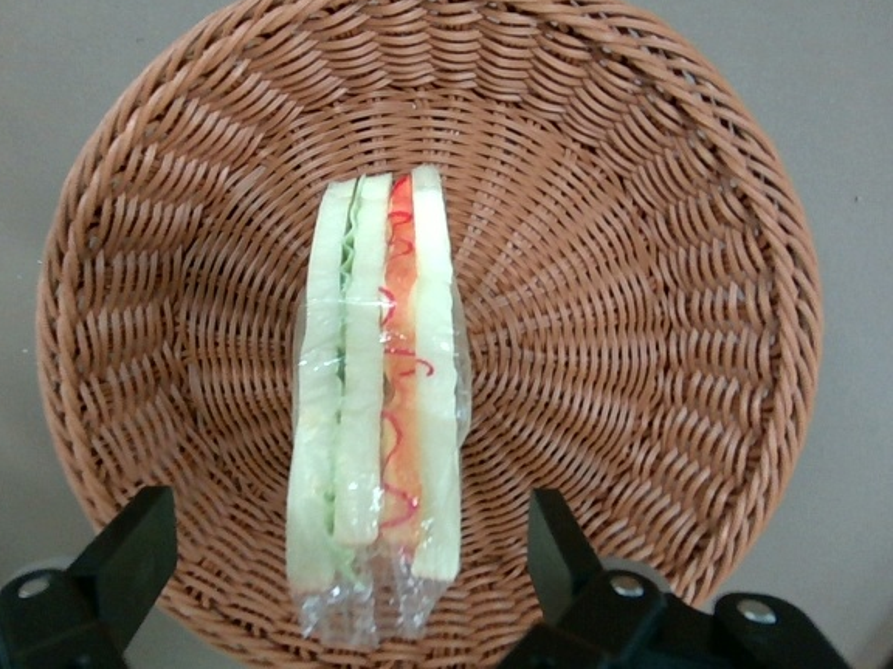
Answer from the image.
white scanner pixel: not found
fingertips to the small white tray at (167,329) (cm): small white tray not found
the sandwich z distance from camera (cm): 19
fingertip advance needed to reach the basket at (630,315) (cm): 10
